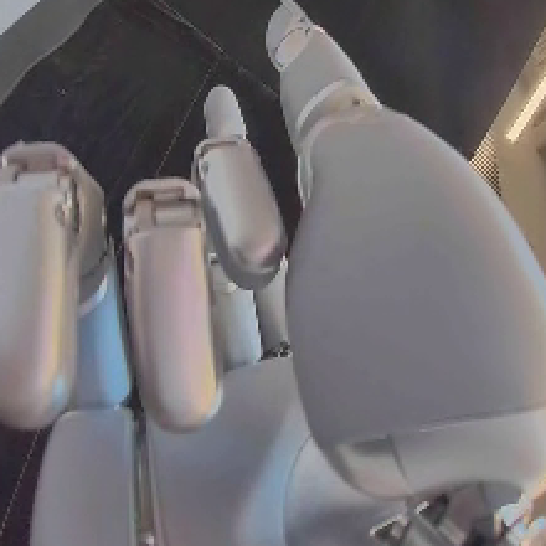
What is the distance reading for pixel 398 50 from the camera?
36.26 inches

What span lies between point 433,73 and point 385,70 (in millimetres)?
177

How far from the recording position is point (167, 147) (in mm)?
759

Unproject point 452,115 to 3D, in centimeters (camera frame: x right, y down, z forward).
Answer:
(67.0, -44.5, 106.0)

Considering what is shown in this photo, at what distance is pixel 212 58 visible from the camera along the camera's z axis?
0.77 m

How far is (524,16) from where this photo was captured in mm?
801

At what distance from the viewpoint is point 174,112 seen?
0.75 metres

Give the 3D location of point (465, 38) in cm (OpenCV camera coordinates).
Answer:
(65.0, -60.6, 87.5)

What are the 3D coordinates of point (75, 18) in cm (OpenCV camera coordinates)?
(-22.0, -19.7, 27.9)

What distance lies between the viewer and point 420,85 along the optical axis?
993 millimetres

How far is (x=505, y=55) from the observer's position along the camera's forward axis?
900 mm

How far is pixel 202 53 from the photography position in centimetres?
75.0

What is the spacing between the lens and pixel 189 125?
2.532 ft
